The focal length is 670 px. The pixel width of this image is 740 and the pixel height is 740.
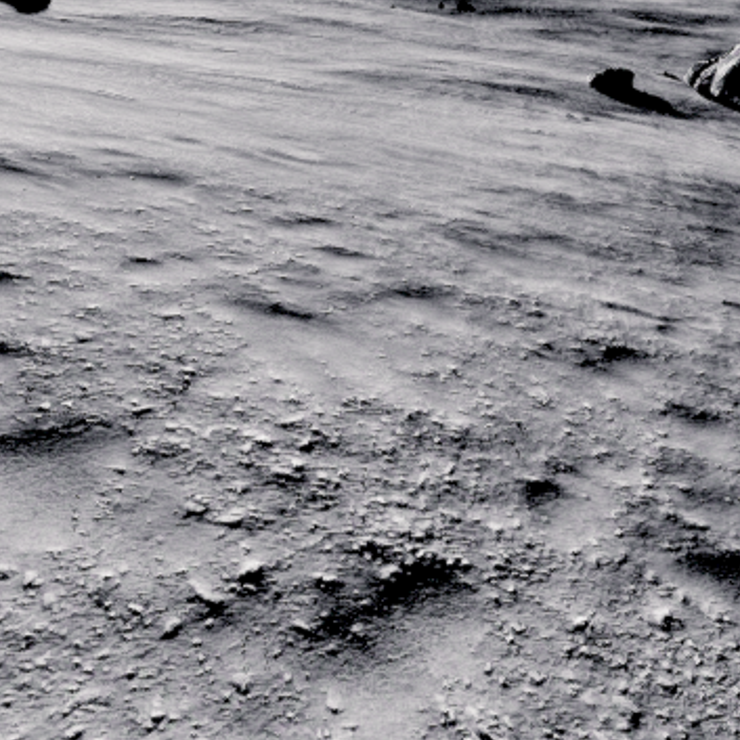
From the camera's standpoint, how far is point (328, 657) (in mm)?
3299

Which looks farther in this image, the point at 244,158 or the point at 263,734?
the point at 244,158

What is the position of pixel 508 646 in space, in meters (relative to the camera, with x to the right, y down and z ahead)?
(0.71, 1.37, 3.58)

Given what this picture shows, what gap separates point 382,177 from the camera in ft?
39.2

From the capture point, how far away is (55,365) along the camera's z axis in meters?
4.65

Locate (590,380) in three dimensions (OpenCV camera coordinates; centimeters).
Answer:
(211, 7, 634)

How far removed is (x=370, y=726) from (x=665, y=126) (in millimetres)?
29324

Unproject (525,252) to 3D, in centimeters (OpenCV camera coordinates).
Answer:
(227, -174, 949)

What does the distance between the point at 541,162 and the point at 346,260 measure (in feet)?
34.7

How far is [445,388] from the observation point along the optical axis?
18.5 feet

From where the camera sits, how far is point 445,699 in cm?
327

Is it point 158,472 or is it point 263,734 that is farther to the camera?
point 158,472

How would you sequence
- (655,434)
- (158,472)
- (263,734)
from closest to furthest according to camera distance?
(263,734) < (158,472) < (655,434)

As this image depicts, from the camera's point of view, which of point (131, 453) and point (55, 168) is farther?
point (55, 168)

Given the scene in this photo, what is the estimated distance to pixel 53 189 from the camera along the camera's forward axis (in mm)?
7538

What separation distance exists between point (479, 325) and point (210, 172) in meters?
5.08

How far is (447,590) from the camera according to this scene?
3797 mm

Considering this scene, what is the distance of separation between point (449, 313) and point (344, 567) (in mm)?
3735

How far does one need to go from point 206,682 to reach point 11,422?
199 centimetres

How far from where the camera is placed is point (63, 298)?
214 inches

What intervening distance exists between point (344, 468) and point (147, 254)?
3390mm

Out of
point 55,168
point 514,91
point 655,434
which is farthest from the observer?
point 514,91

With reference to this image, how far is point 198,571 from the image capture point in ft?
11.5
